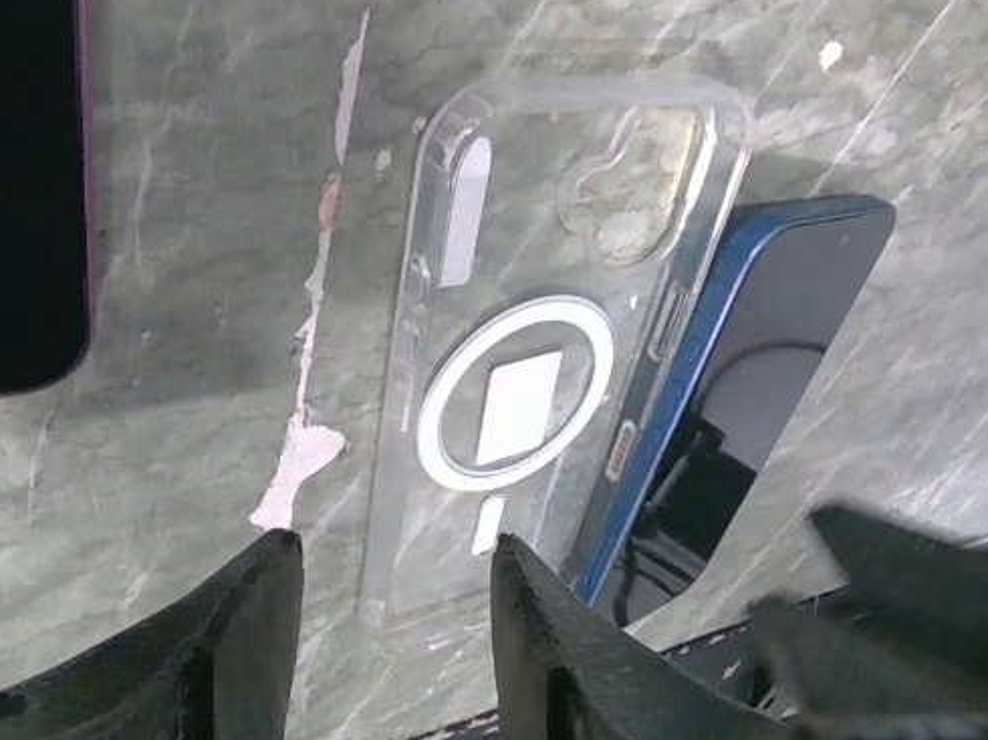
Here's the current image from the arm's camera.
Looking at the image, is the case situated on the gripper's left or right?
[1] right
[2] left

1

Which way should the end effector shift to line up with the blue-edged phone, left or right?
[1] right
[2] left

1

how much further does the gripper need to advance to be level with the blue-edged phone
[1] 0.055 m
[2] 0.203 m
[3] 0.391 m
[4] 0.106 m

4

